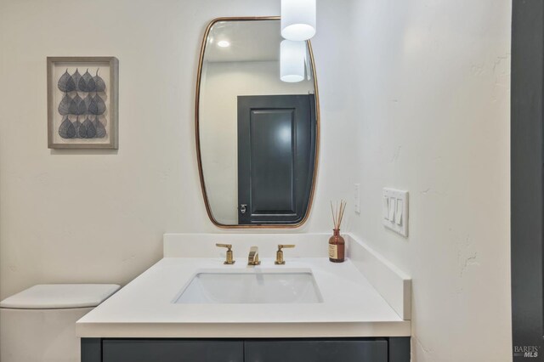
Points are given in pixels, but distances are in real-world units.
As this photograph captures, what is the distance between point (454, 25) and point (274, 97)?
0.85 m

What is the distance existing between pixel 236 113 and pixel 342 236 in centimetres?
69

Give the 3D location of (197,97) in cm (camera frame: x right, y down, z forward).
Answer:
(-32, -36, 139)

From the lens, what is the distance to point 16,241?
139 centimetres

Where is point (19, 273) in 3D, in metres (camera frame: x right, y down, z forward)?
(-1.08, 0.39, 1.39)

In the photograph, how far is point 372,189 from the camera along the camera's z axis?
42.9 inches

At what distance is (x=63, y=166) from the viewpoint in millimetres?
1387

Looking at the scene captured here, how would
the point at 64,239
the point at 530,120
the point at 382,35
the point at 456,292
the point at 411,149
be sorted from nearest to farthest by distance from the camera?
the point at 530,120, the point at 456,292, the point at 411,149, the point at 382,35, the point at 64,239

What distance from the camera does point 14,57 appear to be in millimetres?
1382

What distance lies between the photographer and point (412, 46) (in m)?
0.77

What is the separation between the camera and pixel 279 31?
4.55 feet

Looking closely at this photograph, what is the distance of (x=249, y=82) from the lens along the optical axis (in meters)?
1.37

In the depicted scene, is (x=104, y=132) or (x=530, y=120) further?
(x=104, y=132)

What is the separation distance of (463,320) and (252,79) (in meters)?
1.13

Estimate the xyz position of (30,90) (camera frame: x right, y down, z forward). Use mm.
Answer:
(-1025, -384, 1382)

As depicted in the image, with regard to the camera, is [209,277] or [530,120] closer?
[530,120]

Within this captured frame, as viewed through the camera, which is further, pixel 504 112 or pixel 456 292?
pixel 456 292

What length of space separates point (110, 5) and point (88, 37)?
17 centimetres

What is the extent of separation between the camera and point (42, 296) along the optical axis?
1.22 meters

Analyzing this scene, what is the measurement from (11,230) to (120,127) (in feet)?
2.09

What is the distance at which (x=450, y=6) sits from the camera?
604mm

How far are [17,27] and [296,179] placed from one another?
135 cm

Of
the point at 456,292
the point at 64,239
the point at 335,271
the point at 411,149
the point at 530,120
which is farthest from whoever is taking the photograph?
the point at 64,239
